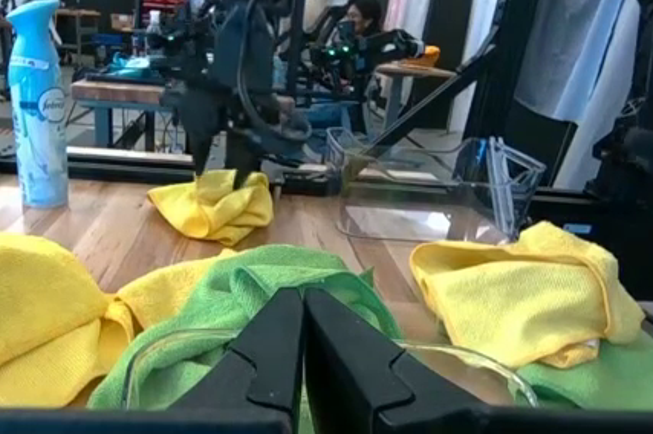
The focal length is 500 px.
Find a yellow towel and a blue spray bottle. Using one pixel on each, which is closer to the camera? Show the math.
Yellow towel: pixel (526, 298), depth ≈ 37.8 cm
Blue spray bottle: pixel (34, 61), depth ≈ 56.3 cm
Compare the depths: 37.8 < 56.3
Closer to the camera: yellow towel
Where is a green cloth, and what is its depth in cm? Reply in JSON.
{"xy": [245, 277], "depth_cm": 35.4}
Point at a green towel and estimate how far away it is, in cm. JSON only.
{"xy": [635, 378], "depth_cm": 35.8}
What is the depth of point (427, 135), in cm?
76.2
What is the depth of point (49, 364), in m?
0.336
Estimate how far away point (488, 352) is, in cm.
37.0
